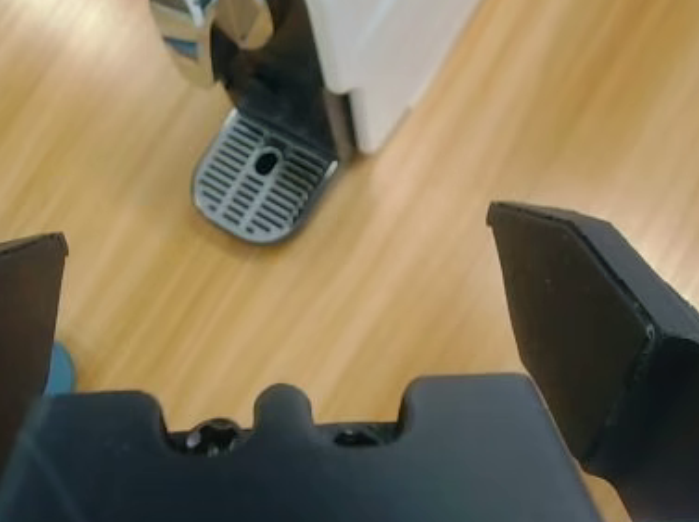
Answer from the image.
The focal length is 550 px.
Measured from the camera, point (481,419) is 5.6 cm away.
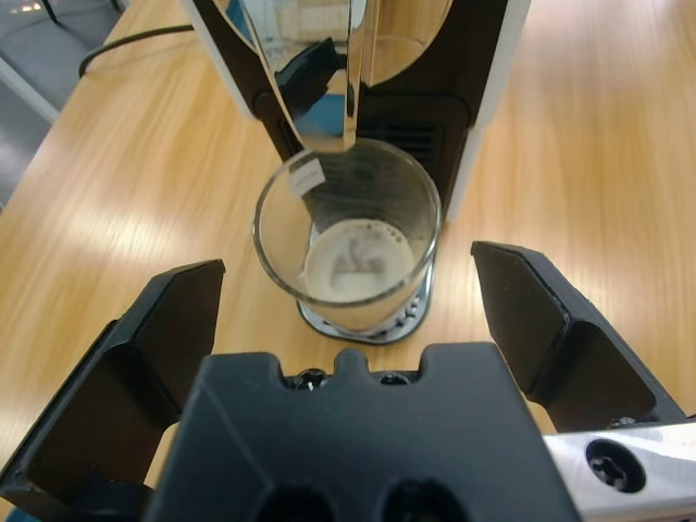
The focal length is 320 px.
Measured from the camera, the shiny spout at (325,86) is 8.2 cm away.
